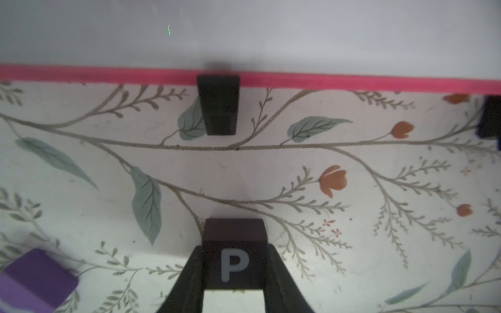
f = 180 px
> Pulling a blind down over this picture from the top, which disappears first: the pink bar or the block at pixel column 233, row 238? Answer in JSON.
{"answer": "the pink bar"}
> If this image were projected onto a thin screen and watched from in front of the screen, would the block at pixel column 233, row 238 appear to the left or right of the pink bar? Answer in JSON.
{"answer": "right"}
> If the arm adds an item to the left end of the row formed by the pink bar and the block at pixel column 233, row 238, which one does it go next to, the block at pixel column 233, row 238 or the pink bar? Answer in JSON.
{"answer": "the pink bar"}
